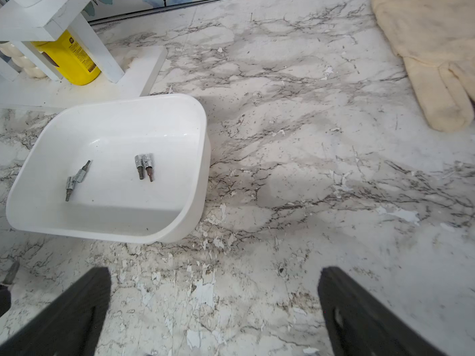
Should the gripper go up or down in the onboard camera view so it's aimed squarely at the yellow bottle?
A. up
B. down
A.
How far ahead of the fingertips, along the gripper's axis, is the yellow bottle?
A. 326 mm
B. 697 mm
A.
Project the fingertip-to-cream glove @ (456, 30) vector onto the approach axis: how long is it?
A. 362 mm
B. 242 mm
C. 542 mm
B.
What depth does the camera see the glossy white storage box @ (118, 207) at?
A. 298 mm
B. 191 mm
A.
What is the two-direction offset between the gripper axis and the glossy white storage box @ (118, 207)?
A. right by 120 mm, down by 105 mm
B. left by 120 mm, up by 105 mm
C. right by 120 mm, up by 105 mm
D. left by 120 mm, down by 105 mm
D.
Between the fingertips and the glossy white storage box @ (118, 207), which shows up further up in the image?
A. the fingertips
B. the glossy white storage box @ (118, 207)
B.
